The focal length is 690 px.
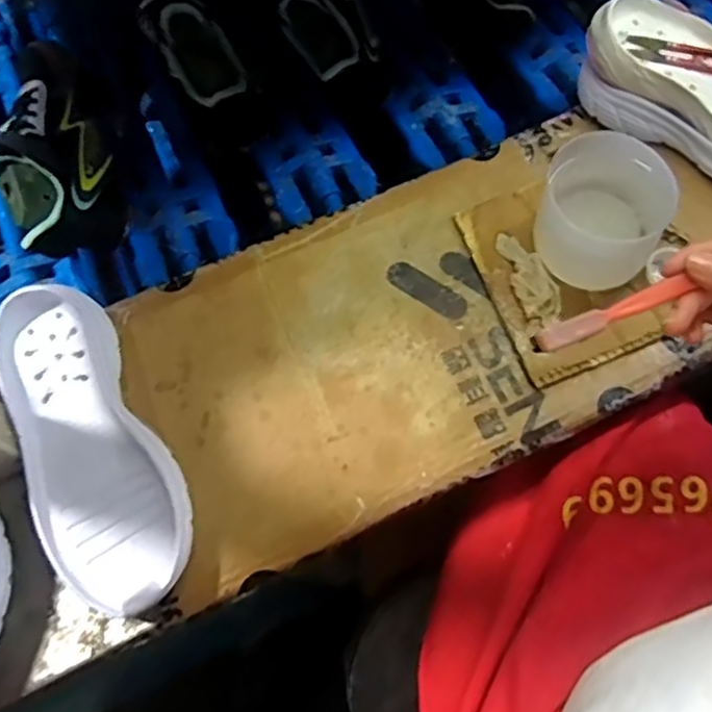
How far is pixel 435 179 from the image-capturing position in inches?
23.12

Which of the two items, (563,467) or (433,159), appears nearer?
(563,467)

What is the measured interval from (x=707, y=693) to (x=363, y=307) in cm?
35.8

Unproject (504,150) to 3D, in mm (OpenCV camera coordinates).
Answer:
(134, -186, 595)

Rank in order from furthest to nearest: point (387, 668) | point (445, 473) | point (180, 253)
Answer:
1. point (180, 253)
2. point (387, 668)
3. point (445, 473)

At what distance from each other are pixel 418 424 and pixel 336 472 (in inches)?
2.72

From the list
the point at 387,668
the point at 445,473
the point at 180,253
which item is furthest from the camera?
the point at 180,253

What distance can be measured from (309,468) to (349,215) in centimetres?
21.3

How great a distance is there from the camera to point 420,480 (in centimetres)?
50.8

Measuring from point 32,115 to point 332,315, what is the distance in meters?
0.348

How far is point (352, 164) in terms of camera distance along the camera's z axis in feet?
2.097

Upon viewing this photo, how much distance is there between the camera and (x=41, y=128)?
2.072ft

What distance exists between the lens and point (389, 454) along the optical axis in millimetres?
514

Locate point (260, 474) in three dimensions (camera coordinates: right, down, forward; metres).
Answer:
(-0.067, 0.083, 0.518)

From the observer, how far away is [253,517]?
1.673ft

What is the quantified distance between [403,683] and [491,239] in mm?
353

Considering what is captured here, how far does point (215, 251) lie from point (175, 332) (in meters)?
0.106

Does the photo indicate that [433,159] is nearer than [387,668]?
No

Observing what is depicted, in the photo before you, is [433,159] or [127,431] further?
[433,159]

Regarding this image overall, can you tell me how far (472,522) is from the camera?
22.44 inches

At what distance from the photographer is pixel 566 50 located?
66.6 centimetres

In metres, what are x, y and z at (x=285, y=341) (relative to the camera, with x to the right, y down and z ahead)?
(-0.054, -0.013, 0.552)

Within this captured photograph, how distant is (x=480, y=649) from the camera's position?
1.674 ft
